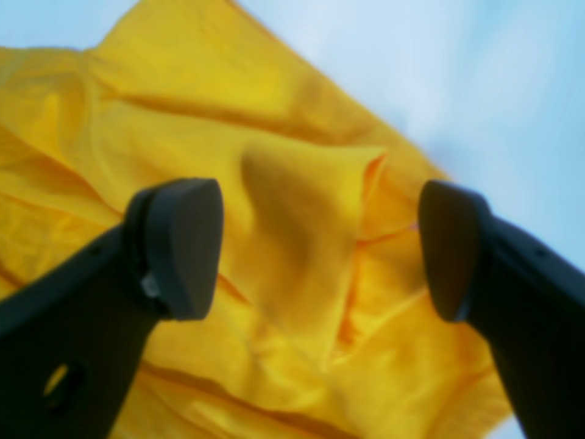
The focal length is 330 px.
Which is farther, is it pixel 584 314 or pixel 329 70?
pixel 329 70

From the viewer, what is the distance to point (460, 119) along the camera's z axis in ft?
0.468

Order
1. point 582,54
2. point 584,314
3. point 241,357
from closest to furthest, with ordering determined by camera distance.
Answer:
point 584,314 < point 582,54 < point 241,357

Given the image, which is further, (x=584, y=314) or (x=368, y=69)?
(x=368, y=69)

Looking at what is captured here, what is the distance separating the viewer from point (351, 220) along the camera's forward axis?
0.154 meters

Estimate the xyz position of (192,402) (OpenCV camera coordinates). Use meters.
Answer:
(-0.054, 0.100, 0.187)

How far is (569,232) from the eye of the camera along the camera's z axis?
0.417ft

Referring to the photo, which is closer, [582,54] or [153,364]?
[582,54]

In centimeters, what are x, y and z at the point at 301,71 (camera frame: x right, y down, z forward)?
(0.5, -7.5, 17.0)

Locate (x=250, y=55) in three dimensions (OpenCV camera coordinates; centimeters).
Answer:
(-2.2, -8.6, 17.8)

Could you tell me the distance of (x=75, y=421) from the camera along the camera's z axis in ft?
0.210

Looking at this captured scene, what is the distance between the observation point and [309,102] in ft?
0.553

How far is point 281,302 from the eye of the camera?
168mm

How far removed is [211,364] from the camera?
0.185m

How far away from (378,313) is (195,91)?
151 millimetres

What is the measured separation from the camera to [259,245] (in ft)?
0.570

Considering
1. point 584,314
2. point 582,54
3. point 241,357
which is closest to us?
point 584,314

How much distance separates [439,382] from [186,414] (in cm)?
13.4

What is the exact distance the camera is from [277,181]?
0.164 m

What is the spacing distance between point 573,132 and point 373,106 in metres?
0.083

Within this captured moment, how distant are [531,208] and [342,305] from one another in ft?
0.303

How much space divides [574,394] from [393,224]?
0.105 m

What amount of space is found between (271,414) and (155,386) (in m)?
0.067
